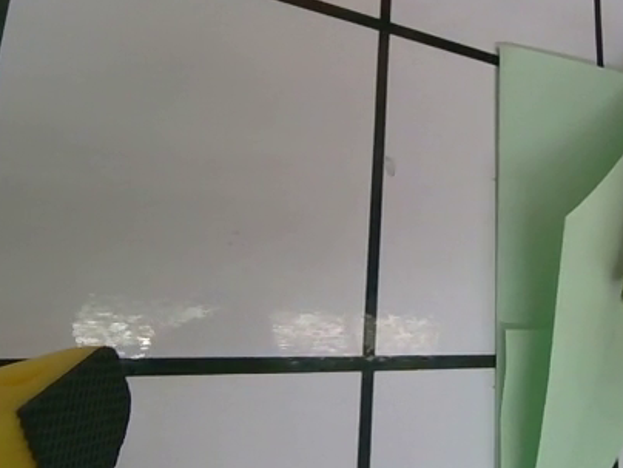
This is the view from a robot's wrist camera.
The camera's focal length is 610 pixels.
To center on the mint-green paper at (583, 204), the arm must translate right.
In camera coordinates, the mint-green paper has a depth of 0.223 meters.
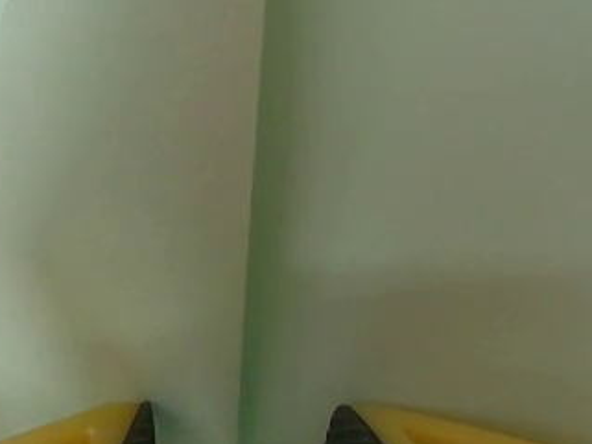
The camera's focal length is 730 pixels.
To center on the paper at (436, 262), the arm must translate right.
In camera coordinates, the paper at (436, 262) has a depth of 0.083 meters.
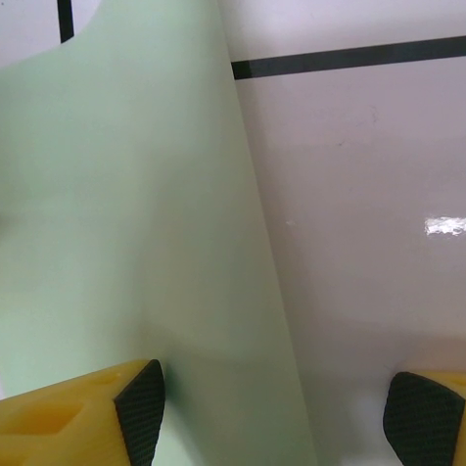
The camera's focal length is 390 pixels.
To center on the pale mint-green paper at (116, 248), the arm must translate left.
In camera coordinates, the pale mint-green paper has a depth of 0.093 meters.
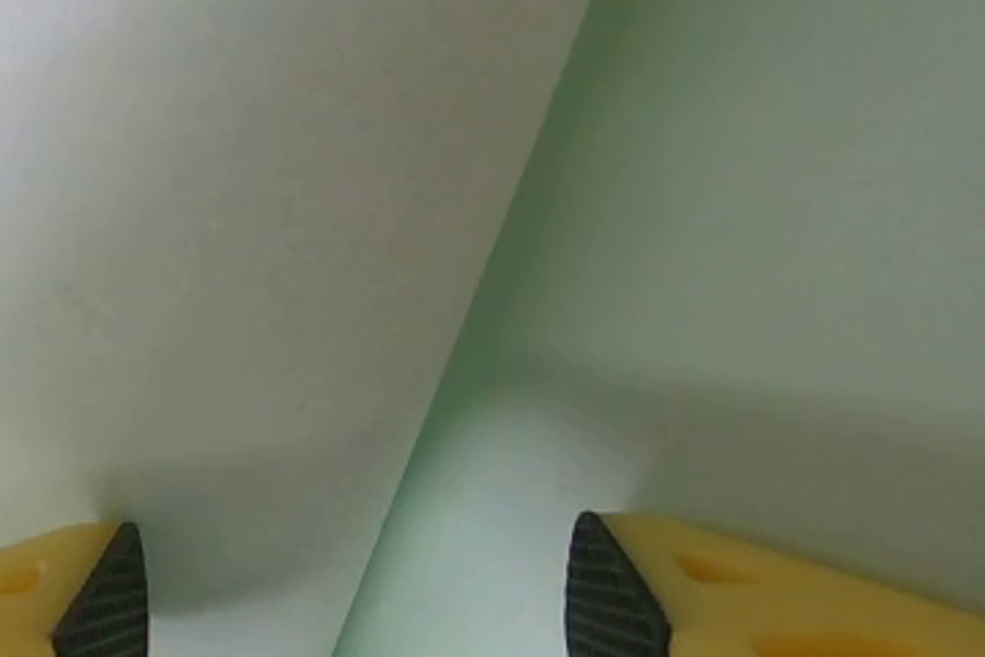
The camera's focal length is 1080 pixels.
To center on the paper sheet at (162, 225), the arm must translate left.
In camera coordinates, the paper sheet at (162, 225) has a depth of 0.097 meters.
